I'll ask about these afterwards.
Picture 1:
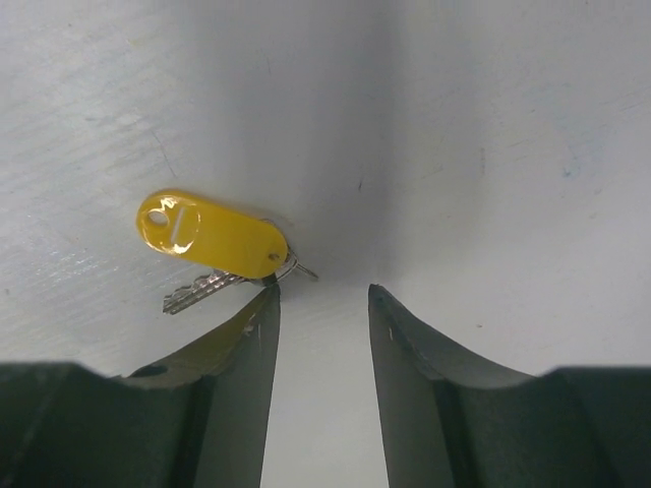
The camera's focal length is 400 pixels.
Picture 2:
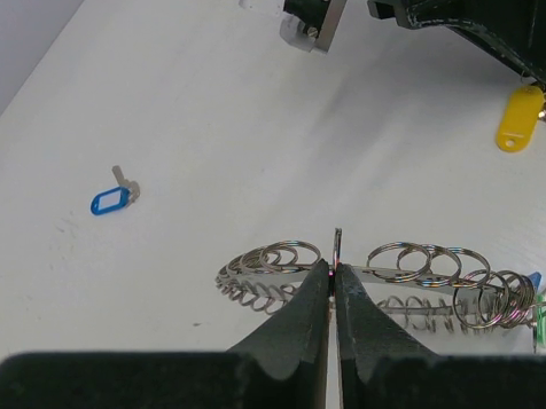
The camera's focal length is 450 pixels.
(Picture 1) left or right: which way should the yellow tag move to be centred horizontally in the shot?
Right.
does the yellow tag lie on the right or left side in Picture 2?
Right.
